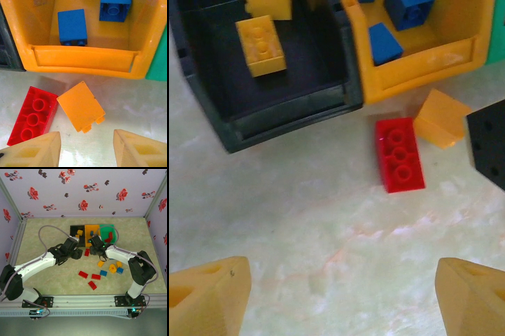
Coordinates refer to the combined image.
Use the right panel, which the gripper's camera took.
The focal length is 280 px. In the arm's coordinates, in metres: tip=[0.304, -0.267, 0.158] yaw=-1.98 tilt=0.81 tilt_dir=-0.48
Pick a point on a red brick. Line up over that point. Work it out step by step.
Red brick: pixel (399, 155)
Going straight down, the gripper lands at: (330, 252)
Error right in the picture ≈ 0.056 m
Error up in the picture ≈ 0.081 m
Picture right, in the arm's axes = (cos(yaw), sin(yaw)) = (cos(-1.98), sin(-1.98)) = (-0.398, -0.917)
Picture up, in the arm's axes = (-sin(yaw), cos(yaw)) = (0.917, -0.398)
Move = error right × picture right + error up × picture up = 0.056 × (-0.398, -0.917) + 0.081 × (0.917, -0.398) = (0.052, -0.084) m
Target = tip + move = (0.304, -0.267) + (0.052, -0.084) = (0.356, -0.351) m
Distance to move = √(0.052² + (-0.084)²) = 0.099 m
Already lined up (within 0.02 m)? 0.099 ≥ 0.02, so no
